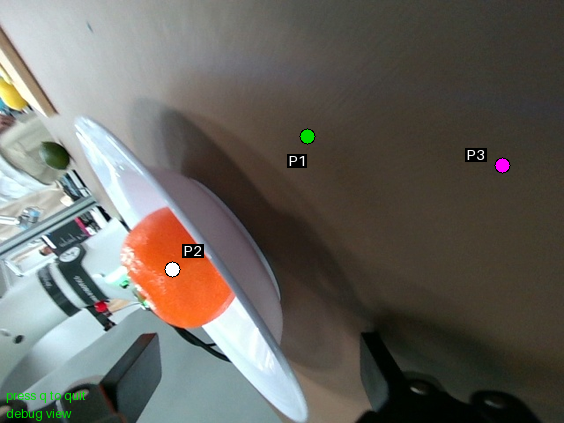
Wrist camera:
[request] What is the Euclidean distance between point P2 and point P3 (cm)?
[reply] 15.0 cm.
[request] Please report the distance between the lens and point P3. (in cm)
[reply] 6.5 cm.
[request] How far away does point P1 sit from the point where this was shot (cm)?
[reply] 10.5 cm.
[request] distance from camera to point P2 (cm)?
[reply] 17.2 cm.
